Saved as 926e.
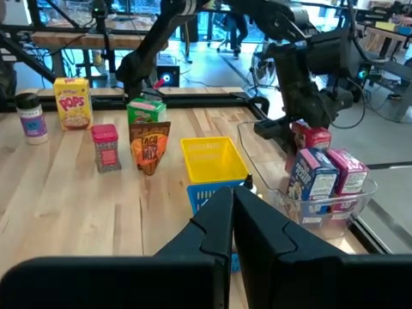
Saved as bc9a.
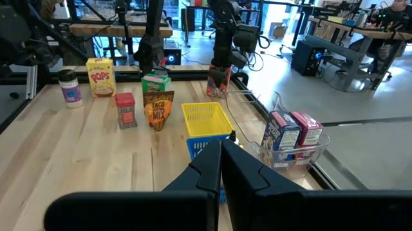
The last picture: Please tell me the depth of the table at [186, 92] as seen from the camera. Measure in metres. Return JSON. {"value_m": 0.8}
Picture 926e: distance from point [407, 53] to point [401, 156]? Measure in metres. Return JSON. {"value_m": 1.4}
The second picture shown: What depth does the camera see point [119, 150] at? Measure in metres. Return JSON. {"value_m": 0.5}
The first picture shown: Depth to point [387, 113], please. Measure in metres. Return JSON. {"value_m": 3.0}
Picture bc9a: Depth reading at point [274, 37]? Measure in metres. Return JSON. {"value_m": 5.0}
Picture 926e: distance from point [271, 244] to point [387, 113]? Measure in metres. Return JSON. {"value_m": 3.6}
